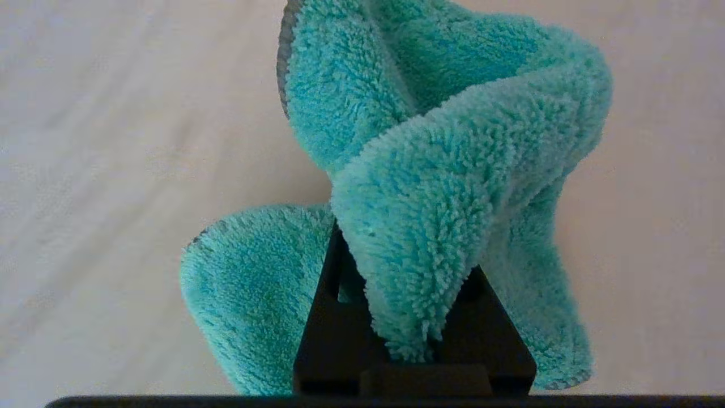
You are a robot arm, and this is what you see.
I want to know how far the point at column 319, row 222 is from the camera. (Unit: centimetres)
about 12.4 centimetres
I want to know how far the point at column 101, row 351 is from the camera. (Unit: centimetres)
about 12.6 centimetres
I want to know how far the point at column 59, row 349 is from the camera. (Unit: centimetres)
about 12.5 centimetres
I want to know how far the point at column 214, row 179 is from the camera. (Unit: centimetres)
about 15.5 centimetres
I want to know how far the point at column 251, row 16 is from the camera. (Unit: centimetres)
about 19.2 centimetres
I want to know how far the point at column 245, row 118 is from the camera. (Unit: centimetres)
about 16.8 centimetres
